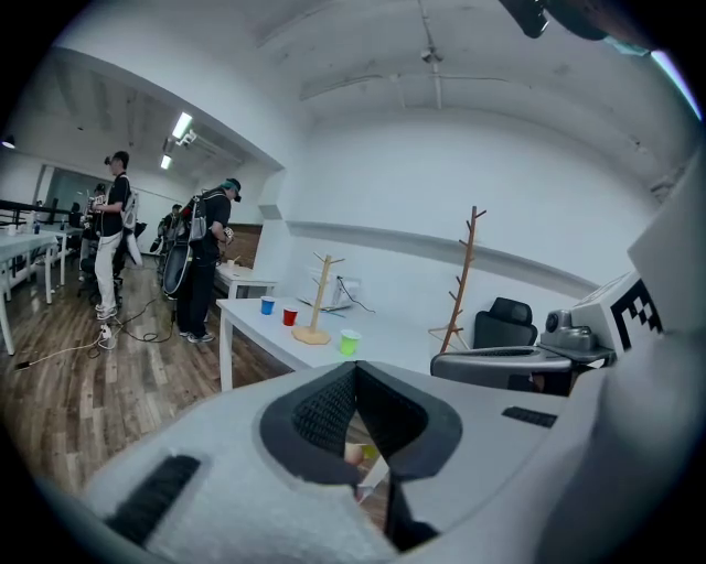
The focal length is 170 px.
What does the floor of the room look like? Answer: Brown wooden planks
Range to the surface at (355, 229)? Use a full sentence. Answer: Measured from the camera, the surface at (355, 229) is 1.64 m away.
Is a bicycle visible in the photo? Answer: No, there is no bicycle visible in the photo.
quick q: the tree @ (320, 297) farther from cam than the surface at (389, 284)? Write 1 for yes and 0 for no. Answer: 0
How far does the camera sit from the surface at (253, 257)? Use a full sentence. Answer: From the look of it, the surface at (253, 257) is 2.38 m from the camera.
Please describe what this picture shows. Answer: The picture shows a wide-angle view past a grey and black gripper into a white-walled room, with a white table holding colourful cups and a wooden stand with pegs, and people wearing backpacks standing to the left.
